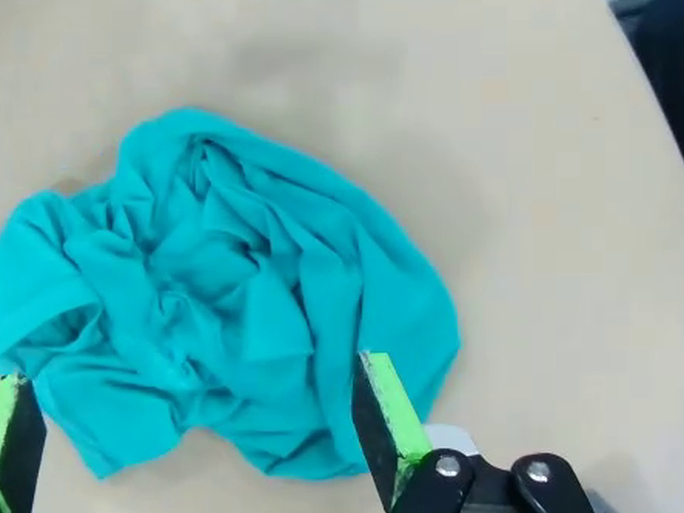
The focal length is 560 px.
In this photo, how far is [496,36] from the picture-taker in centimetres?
26.0

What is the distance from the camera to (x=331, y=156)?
26.1cm

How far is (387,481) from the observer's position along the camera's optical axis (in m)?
0.109

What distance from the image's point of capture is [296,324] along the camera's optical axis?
23.1cm

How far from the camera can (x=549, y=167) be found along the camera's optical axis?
0.273 metres

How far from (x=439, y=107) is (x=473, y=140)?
2.4cm

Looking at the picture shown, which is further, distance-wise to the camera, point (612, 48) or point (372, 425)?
point (612, 48)

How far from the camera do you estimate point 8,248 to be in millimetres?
221

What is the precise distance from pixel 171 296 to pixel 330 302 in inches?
2.67

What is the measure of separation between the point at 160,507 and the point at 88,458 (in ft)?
0.166

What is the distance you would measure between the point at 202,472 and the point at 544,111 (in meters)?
0.262

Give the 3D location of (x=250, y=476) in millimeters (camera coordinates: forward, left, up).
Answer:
(285, 48, -120)

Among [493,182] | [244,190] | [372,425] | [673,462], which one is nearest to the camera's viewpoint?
[372,425]

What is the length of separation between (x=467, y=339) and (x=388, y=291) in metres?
0.063

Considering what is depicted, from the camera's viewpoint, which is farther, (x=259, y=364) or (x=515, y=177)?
(x=515, y=177)

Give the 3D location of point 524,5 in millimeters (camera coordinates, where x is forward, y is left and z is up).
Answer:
(259, -96, 128)

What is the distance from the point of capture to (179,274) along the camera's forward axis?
0.236 metres

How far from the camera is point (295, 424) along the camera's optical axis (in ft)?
0.870

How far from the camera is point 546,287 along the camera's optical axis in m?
0.283

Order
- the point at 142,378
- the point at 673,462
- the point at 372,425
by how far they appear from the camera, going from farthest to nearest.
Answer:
the point at 673,462
the point at 142,378
the point at 372,425

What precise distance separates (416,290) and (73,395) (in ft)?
0.569

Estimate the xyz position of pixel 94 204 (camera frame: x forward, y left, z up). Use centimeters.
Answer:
(23.8, 11.3, 2.4)

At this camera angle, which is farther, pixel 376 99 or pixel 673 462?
pixel 673 462
